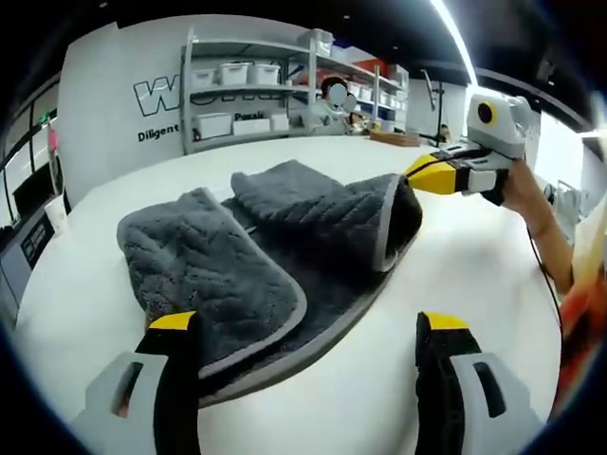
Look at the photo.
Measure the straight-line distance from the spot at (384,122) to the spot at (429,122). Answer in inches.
Roughly 62.9 in.
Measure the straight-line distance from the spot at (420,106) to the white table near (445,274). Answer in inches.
Roughly 240.7 in.
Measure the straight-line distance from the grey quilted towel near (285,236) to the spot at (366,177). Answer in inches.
Roughly 11.9 in.
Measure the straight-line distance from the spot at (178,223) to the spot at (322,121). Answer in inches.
Roughly 59.6 in.
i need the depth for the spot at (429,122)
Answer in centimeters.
Roughly 419.0 cm.
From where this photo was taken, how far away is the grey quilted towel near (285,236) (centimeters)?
Roughly 18.8 cm.
